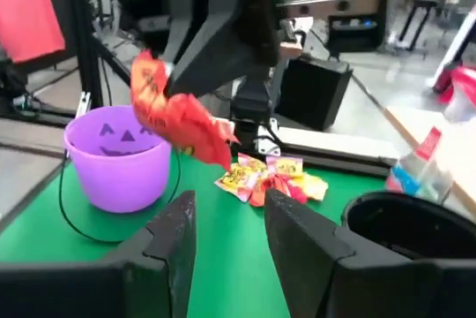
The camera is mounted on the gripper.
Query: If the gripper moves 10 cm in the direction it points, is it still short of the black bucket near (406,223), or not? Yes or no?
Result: yes
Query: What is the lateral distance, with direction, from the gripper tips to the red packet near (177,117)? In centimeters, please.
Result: left: 2
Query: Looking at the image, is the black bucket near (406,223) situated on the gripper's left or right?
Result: right
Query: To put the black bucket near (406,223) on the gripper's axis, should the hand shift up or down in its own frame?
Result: down
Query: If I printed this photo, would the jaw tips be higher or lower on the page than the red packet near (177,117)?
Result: lower
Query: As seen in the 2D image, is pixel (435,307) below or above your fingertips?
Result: below
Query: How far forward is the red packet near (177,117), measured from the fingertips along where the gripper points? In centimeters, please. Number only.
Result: 4
